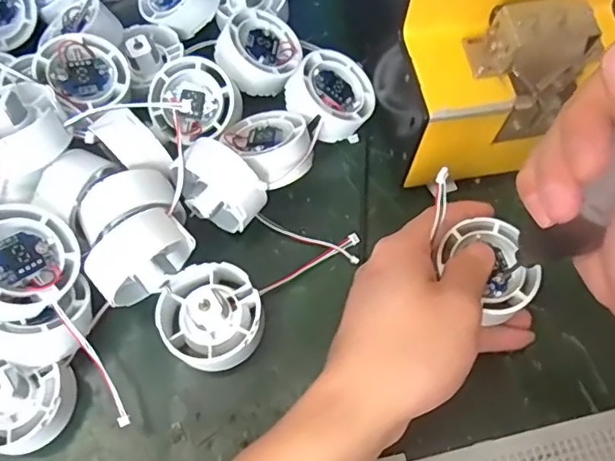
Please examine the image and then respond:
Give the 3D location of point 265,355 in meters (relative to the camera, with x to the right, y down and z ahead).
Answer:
(-0.023, 0.068, 0.305)

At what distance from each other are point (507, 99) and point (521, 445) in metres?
0.177

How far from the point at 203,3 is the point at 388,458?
0.309m

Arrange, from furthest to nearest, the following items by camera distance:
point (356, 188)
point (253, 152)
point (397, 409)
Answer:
point (356, 188) → point (253, 152) → point (397, 409)

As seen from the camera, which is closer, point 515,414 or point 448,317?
point 448,317

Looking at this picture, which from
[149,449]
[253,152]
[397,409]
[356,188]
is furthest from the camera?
[356,188]

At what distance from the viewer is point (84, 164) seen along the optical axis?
31.0 centimetres

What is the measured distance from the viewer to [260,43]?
1.190ft

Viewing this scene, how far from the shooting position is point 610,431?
0.943ft

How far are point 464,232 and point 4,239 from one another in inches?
9.17

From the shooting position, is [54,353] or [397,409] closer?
[397,409]

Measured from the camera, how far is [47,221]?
0.284m

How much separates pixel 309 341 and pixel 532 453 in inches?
5.05

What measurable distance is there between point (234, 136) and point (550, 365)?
0.731 ft

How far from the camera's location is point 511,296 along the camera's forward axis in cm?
28.9

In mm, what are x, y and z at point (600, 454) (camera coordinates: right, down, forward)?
(149, 114, 283)

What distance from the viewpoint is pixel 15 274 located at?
26.7 cm

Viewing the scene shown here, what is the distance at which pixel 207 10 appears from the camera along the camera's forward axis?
0.384 meters

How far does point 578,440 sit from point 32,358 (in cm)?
28.4

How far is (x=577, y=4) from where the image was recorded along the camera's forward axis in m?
0.275

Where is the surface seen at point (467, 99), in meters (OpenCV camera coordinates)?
(0.082, -0.067, 0.284)

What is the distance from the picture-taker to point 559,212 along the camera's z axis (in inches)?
8.16

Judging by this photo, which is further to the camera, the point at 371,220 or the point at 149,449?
the point at 371,220
